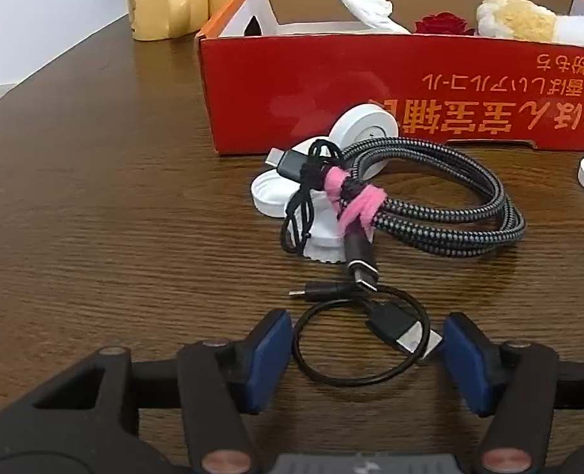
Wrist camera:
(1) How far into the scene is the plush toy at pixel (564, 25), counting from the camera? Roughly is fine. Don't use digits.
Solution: Twenty-five centimetres
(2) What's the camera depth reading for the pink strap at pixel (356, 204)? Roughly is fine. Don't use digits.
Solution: Eighteen centimetres
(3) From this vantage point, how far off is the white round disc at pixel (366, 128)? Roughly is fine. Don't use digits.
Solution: Twenty-two centimetres
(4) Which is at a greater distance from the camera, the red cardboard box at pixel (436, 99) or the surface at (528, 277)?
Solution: The red cardboard box at pixel (436, 99)
